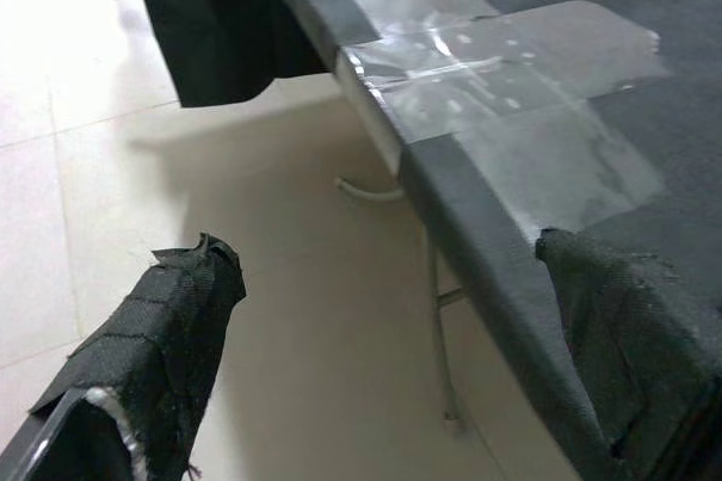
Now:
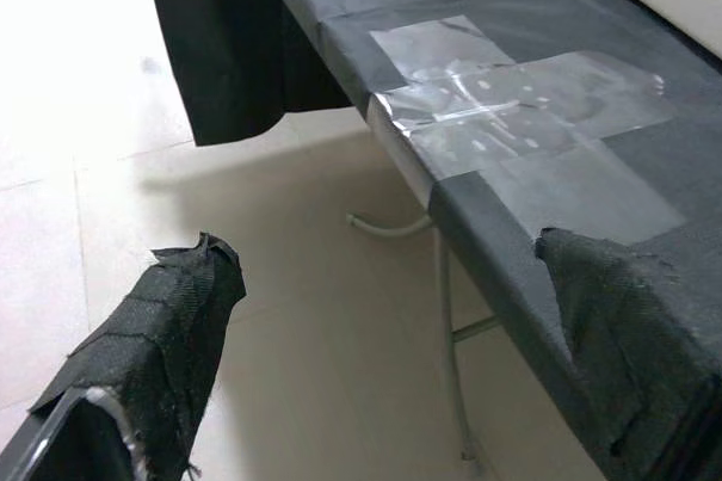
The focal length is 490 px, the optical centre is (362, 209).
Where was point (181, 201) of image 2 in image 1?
[166, 164]
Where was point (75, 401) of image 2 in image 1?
on the gripper
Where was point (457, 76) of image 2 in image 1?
[435, 30]
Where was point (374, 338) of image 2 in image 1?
[360, 302]
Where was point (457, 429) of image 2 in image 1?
[442, 390]
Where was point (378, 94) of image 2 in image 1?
[348, 49]
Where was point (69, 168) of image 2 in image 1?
[48, 130]
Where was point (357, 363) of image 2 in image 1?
[344, 327]
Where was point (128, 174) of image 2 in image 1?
[109, 137]
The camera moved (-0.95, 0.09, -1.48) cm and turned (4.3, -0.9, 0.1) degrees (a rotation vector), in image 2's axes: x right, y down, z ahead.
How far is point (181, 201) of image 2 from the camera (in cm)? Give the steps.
In image 1: (166, 164)
Lens distortion: small
Without the rotation = (166, 164) rotated by (-4.3, 0.9, -0.1) degrees = (176, 201)
Parallax in x = 176 - 181 = -5 px, too small to triangulate
Depth: about 106.3 cm
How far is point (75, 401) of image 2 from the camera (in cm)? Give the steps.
In image 1: it moves with the camera, so can't triangulate
Depth: about 5.9 cm
